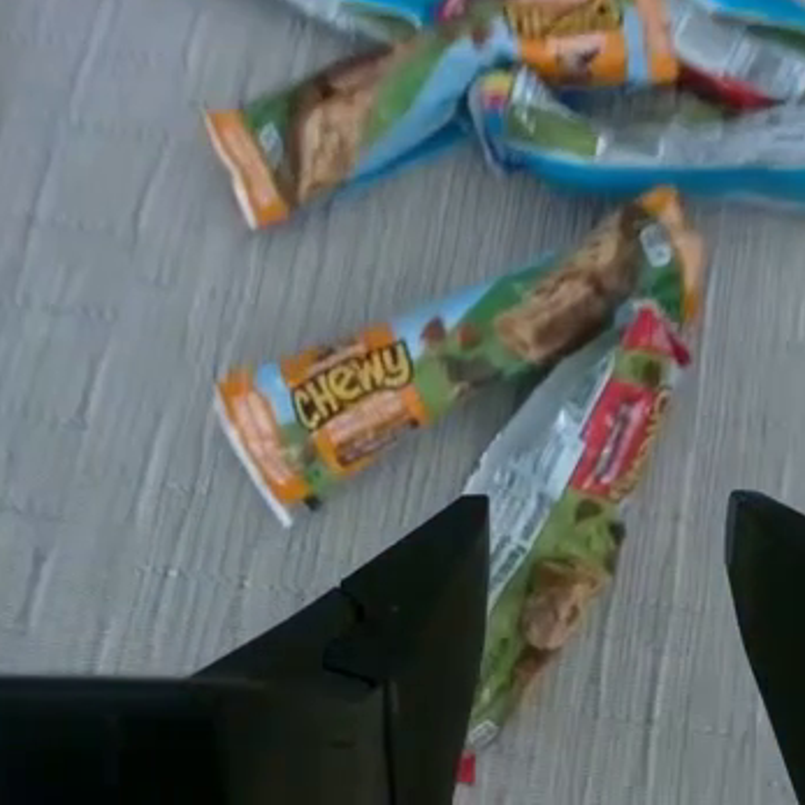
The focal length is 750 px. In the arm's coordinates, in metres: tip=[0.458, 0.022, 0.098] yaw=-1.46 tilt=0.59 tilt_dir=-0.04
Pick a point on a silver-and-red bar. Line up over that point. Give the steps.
Silver-and-red bar: at (578, 492)
Spot straight below the gripper: (519, 547)
Offset right in the picture ~ 0.016 m
Offset up in the picture ~ 0.014 m
Picture right, in the arm's axes = (cos(yaw), sin(yaw)) = (cos(-1.46), sin(-1.46)) = (0.111, -0.994)
Picture up, in the arm's axes = (-sin(yaw), cos(yaw)) = (0.994, 0.111)
Move = offset right * picture right + offset up * picture up = 0.016 * (0.111, -0.994) + 0.014 * (0.994, 0.111) = (0.016, -0.014) m
Goal = tip + move = (0.458, 0.022) + (0.016, -0.014) = (0.474, 0.008) m
Length of the move = sqrt(0.016**2 + (-0.014)**2) = 0.021 m
Lined up already (within 0.02 m)? 0.021 >= 0.02, so no
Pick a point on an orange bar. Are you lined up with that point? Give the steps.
Orange bar: at (441, 365)
Spot straight below the gripper: (519, 547)
Offset right in the picture ~ -0.021 m
Offset up in the picture ~ 0.047 m
Picture right, in the arm's axes = (cos(yaw), sin(yaw)) = (cos(-1.46), sin(-1.46)) = (0.111, -0.994)
Picture up, in the arm's axes = (-sin(yaw), cos(yaw)) = (0.994, 0.111)
Move = offset right * picture right + offset up * picture up = -0.021 * (0.111, -0.994) + 0.047 * (0.994, 0.111) = (0.044, 0.026) m
Goal = tip + move = (0.458, 0.022) + (0.044, 0.026) = (0.502, 0.048) m
Length of the move = sqrt(0.044**2 + 0.026**2) = 0.051 m
Lined up (within 0.02 m)? 0.051 >= 0.02, so no
